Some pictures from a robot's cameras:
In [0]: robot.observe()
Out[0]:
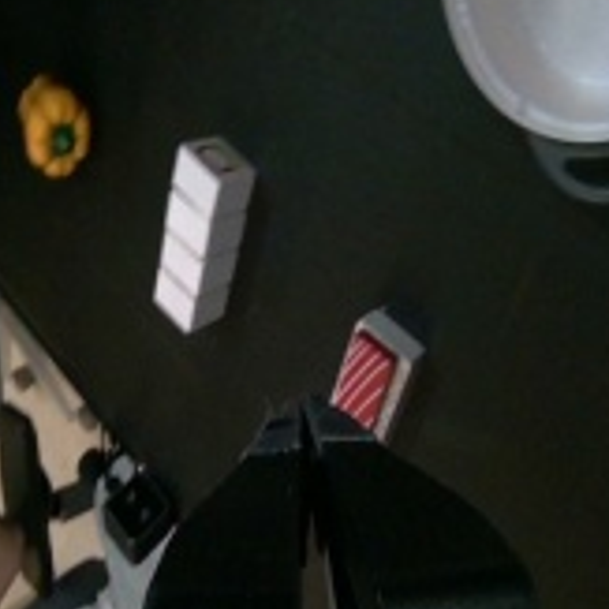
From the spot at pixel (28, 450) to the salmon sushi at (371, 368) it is 66 cm.
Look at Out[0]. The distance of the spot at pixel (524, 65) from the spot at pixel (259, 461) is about 20 cm.
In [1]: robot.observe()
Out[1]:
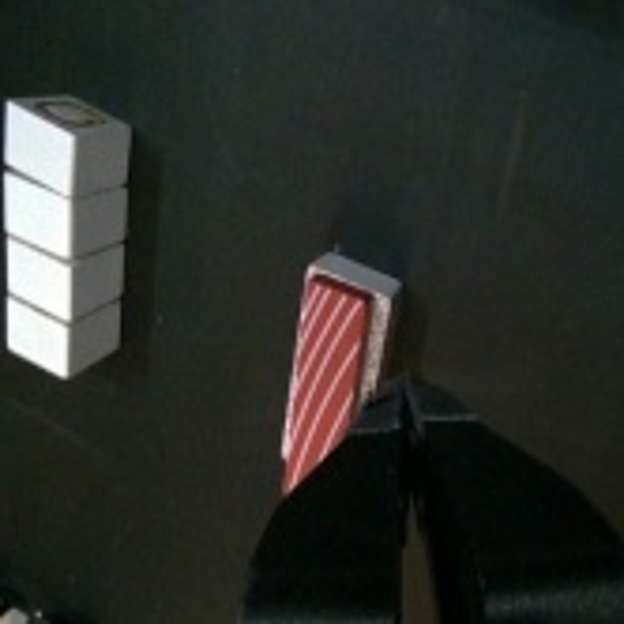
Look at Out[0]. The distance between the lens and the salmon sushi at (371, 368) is 33 cm.
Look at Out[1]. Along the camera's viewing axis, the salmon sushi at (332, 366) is 24 cm out.
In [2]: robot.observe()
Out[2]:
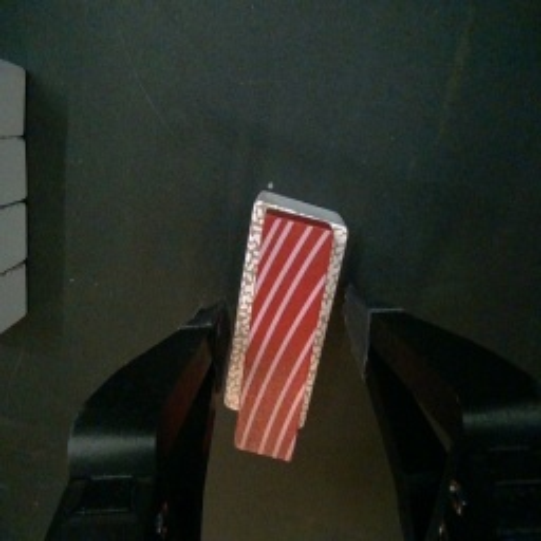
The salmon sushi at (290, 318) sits 13 cm from the camera.
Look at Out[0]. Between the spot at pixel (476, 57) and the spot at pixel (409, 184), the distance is 9 cm.
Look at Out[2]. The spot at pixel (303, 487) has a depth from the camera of 18 cm.
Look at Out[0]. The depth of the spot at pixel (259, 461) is 11 cm.
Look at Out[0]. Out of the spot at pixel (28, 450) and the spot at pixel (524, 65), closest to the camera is the spot at pixel (524, 65).
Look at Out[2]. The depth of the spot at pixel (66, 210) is 16 cm.
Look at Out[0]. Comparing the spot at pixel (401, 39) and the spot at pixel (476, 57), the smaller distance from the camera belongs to the spot at pixel (476, 57).
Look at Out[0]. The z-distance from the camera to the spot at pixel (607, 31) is 26 cm.
